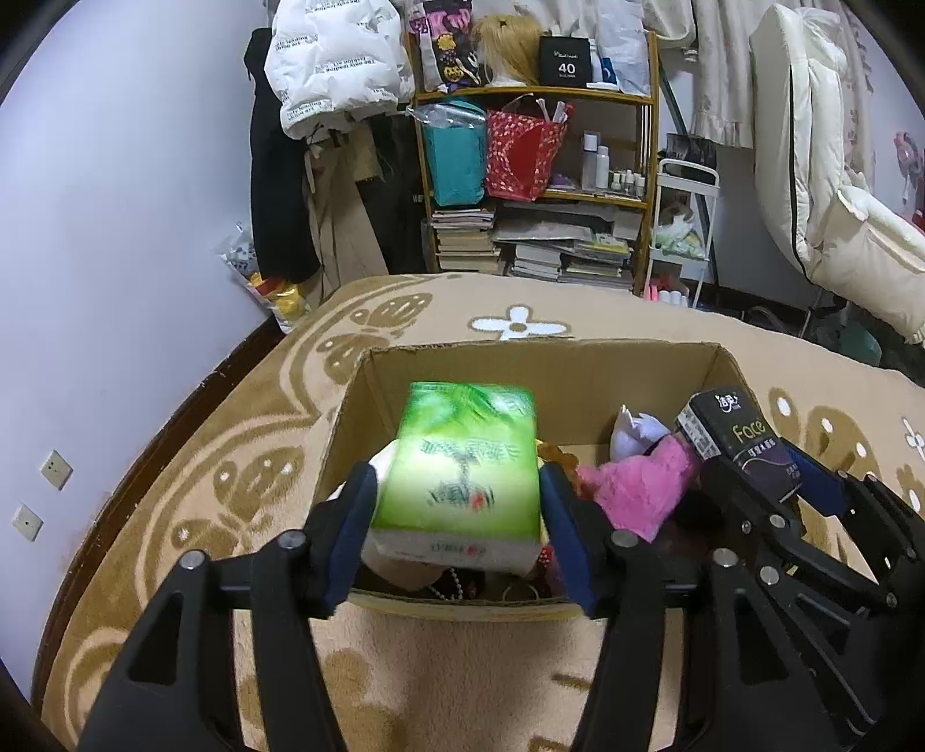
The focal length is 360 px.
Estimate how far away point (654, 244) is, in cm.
89.6
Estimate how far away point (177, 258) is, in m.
0.775
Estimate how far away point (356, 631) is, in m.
0.189
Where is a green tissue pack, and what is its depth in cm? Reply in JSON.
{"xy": [461, 494], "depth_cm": 9.5}
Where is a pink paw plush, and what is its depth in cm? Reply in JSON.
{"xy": [637, 491], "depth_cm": 15.0}
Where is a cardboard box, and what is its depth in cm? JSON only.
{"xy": [583, 382], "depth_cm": 22.9}
